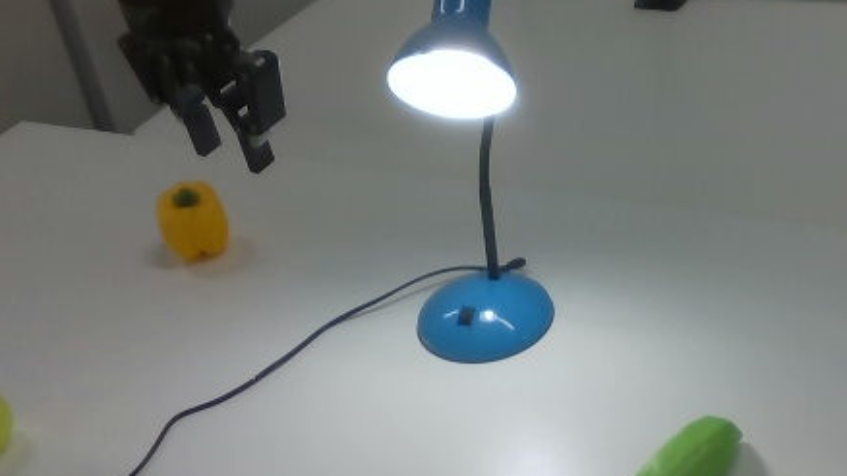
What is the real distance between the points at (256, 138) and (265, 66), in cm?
6.8
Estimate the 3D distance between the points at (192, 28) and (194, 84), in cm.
6.7
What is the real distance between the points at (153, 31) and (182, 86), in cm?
8.3
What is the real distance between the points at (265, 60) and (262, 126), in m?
0.05
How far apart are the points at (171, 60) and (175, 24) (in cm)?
5.4
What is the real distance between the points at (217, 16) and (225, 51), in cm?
2.6
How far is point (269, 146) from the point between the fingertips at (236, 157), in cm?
4.5
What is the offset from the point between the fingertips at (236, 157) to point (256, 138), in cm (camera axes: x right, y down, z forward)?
2.5, -1.1, -4.5
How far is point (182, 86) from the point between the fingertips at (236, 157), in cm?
7.0
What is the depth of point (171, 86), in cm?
87.0
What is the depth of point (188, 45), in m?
0.84
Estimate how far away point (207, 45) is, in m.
0.82
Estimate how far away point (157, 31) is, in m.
0.80
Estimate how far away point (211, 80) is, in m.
0.84
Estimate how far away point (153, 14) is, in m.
0.80
